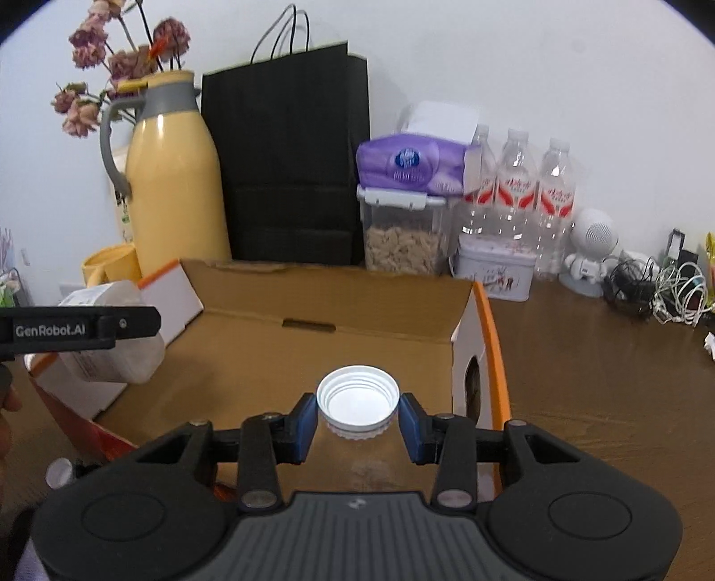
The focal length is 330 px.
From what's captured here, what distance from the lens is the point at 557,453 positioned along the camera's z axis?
0.070 meters

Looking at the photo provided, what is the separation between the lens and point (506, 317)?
0.372m

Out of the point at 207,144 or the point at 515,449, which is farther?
the point at 207,144

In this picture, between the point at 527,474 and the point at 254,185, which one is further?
the point at 254,185

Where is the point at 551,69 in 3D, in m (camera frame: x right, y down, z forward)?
(0.293, -0.386, 0.329)

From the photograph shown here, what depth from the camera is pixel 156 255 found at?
36.6cm

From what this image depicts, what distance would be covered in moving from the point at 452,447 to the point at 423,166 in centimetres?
34.2

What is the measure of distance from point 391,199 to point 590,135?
35.7cm

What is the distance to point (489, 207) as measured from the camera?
436mm

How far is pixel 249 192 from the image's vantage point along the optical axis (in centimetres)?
45.2

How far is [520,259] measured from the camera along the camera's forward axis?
38.1 centimetres

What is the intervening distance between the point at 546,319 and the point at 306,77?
1.432 feet

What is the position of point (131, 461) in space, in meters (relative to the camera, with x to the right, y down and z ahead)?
(-0.053, 0.032, 0.059)

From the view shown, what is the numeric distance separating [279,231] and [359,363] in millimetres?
267

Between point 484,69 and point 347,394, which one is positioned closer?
point 347,394

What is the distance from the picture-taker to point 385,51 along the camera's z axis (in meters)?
0.385

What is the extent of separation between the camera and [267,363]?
0.299 m

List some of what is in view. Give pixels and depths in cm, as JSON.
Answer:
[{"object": "tin", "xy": [496, 268], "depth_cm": 39.3}, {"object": "white screw cap", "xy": [358, 400], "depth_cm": 14.6}, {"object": "tissue pack", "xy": [402, 166], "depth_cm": 35.5}]
